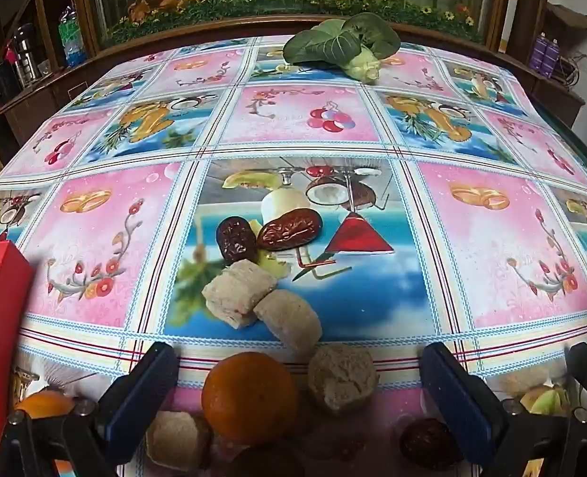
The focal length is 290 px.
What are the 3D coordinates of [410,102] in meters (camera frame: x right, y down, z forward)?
(0.125, -0.150, 0.274)

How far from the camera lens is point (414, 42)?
0.929m

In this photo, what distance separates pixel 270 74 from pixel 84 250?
291mm

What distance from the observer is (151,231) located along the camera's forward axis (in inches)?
6.10

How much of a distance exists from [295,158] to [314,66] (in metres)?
0.226

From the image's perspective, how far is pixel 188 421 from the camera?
0.084 m

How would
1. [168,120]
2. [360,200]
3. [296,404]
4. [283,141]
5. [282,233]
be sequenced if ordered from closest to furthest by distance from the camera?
[296,404], [282,233], [360,200], [283,141], [168,120]

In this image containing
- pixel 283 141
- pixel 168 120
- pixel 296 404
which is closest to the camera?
pixel 296 404

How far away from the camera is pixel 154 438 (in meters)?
0.076

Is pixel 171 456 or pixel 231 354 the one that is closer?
pixel 171 456

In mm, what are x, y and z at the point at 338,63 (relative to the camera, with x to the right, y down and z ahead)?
(53, -214, 308)

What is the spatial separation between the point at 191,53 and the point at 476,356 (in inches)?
20.37

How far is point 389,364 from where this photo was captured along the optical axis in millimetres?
106

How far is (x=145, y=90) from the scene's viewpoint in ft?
1.057

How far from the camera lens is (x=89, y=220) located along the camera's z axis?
0.539 ft

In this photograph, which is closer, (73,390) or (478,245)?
(73,390)

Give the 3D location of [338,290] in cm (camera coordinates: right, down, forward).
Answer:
(2.0, 2.3, 12.9)

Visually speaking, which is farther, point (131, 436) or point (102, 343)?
point (102, 343)

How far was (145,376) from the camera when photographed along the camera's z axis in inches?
3.08

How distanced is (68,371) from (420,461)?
0.158 meters

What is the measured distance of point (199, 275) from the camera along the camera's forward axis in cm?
13.5

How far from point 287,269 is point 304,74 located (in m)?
0.287

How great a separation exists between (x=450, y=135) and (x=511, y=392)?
21.9 cm
